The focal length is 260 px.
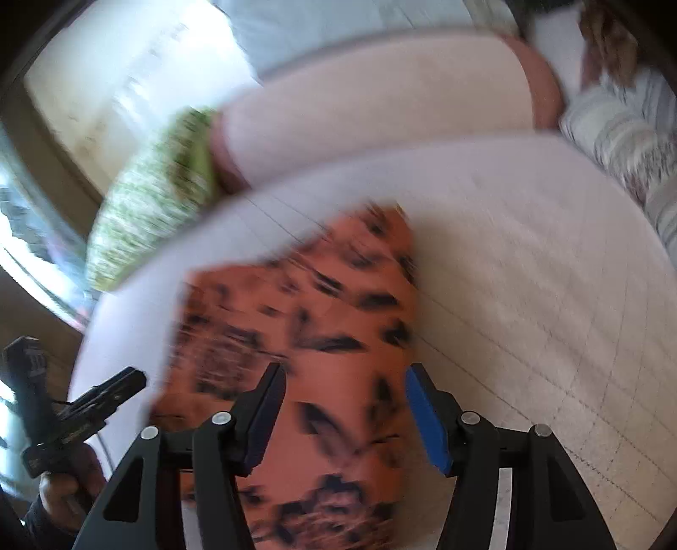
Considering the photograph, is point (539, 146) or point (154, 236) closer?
point (539, 146)

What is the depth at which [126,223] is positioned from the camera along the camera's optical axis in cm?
51.4

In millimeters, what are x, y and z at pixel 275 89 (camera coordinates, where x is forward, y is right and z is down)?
(432, -143, -460)

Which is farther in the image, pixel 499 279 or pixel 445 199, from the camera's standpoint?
pixel 445 199

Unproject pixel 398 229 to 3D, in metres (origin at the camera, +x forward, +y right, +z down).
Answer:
(0.181, 0.042, -0.047)

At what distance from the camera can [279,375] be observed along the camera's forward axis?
0.102m

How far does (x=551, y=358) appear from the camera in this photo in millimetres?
96

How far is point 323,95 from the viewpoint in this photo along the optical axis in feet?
1.411

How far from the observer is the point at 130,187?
0.472m

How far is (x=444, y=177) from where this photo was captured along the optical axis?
0.210 metres

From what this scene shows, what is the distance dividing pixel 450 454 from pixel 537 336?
8.7 cm

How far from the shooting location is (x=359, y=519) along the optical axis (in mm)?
84

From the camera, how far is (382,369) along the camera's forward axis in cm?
12.6

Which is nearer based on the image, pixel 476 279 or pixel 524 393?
pixel 524 393

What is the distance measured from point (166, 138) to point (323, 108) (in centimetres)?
38.7

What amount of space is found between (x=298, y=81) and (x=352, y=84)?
0.123 m

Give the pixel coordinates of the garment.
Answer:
(304, 304)

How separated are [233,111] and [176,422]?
0.616m
